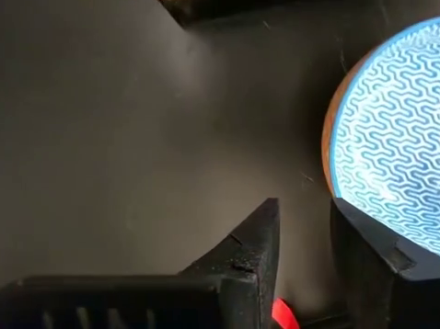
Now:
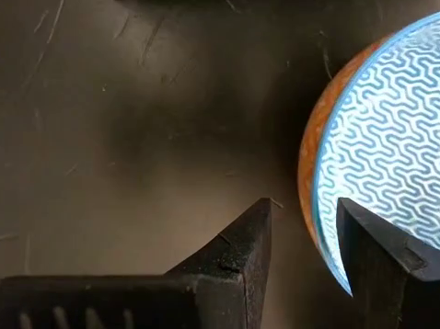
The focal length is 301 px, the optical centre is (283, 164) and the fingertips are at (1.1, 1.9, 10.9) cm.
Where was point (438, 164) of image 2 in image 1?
out of view
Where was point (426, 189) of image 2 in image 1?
[433, 164]
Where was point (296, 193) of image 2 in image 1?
[321, 166]
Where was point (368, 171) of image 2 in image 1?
[381, 149]
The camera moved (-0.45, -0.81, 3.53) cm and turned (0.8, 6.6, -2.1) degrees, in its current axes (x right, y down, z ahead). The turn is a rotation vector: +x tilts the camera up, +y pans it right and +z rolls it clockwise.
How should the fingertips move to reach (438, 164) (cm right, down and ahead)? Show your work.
In image 1: out of view, so can't triangulate
Depth by eye ≈ 15.1 cm
Right of the camera = (x - centre x) × depth / focal length = (438 - 283) × 15.1 / 301 = 7.8 cm
Down from the camera = (y - centre y) × depth / focal length = (164 - 164) × 15.1 / 301 = 0.0 cm
From the fingertips = (right, down, depth) - fingertips = (7.8, 0.0, 15.1) - (1.1, 1.9, 10.9) = (6.7, -1.9, 4.2) cm
Is that point where the fingertips would close? no
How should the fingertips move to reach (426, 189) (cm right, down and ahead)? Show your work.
In image 1: (433, 164)
Lens distortion: small
Corrected for the turn = (433, 164) rotated by (-0.8, -6.6, 2.1) degrees = (392, 173)
Disparity in x = 392 - 426 = -34 px
Pixels from centre = 392 - 283 = 109 px
Depth = (focal length × move right - pixels from centre × move ahead) / disparity = (301 × (-0.45) - 109 × 3.53) / (-34) = (-135.45 - 384.77) / (-34) = -520.22 / (-34) = 15.3 cm
Right of the camera = (x - centre x) × depth / focal length = (426 - 283) × 15.3 / 301 = 7.3 cm
Down from the camera = (y - centre y) × depth / focal length = (189 - 164) × 15.3 / 301 = 1.3 cm
From the fingertips = (right, down, depth) - fingertips = (7.3, 1.3, 15.3) - (1.1, 1.9, 10.9) = (6.2, -0.6, 4.4) cm
Is that point where the fingertips would close? no
